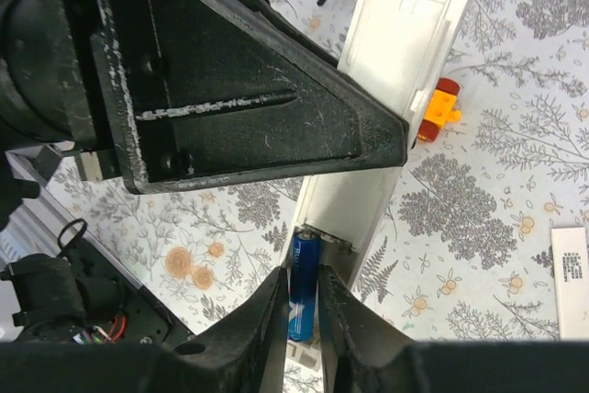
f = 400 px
How far is it from the fingertips to the blue battery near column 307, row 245? Give it in inches. -> ~0.6 inches.
